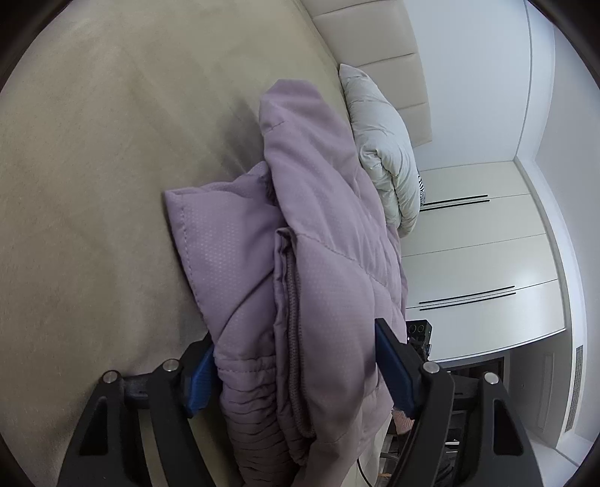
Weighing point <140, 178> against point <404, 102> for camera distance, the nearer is point <140, 178>.
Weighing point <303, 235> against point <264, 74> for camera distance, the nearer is point <303, 235>.
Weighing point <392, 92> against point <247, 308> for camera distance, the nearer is point <247, 308>.
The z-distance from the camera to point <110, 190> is 6.3 centimetres.
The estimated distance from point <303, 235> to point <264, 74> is 23.7 centimetres.
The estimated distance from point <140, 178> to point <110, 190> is 1.7 centimetres.
